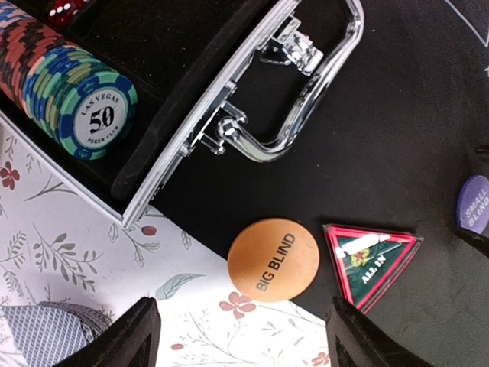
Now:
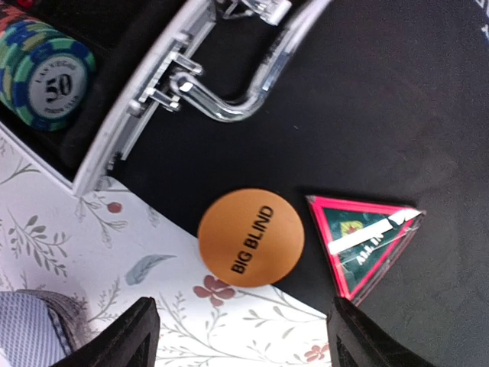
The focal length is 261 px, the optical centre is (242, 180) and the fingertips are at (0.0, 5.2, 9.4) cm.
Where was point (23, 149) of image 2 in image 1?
[67, 179]
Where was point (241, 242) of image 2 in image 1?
[265, 264]
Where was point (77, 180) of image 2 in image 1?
[127, 213]
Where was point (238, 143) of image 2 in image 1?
[268, 178]
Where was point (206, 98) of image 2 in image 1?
[246, 141]
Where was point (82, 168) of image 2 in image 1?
[133, 203]
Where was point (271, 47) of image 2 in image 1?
[303, 92]
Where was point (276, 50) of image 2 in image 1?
[307, 96]
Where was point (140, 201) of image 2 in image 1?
[175, 226]
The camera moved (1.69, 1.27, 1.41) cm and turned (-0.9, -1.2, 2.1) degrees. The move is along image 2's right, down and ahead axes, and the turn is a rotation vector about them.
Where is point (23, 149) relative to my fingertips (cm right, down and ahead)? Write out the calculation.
In image 1: (67, 179)
Lens distortion: too large to triangulate
Depth ≈ 7.8 cm
Right of the camera ≈ -8.7 cm
Down from the camera ≈ -1.2 cm
From the fingertips = (right, down, depth) - fingertips = (-8.7, -1.2, 7.8) - (0.0, 5.2, 9.4) = (-8.7, -6.4, -1.6) cm
Would closing now pinch that exact spot? no
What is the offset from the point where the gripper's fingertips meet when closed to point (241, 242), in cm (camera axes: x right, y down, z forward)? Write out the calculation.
In image 1: (265, 264)
Lens distortion: small
With the camera's turn undone = (265, 264) rotated by (0.9, 1.2, -2.1) degrees = (273, 259)
Disparity in x = 273 - 241 = 32 px
Pixels from centre = 273 - 242 = 31 px
Depth = (focal length × move right - pixels from centre × move ahead) / disparity = (261 × 1.69 - 31 × 1.41) / 32 = (441.09 - 43.71) / 32 = 397.38 / 32 = 12.4 cm
Right of the camera = (x - centre x) × depth / focal length = (241 - 242) × 12.4 / 261 = 0.0 cm
Down from the camera = (y - centre y) × depth / focal length = (242 - 180) × 12.4 / 261 = 2.9 cm
From the fingertips = (right, down, depth) - fingertips = (0.0, 2.9, 12.4) - (0.0, 5.2, 9.4) = (0.0, -2.3, 3.0) cm
Would closing now pinch that exact spot? no
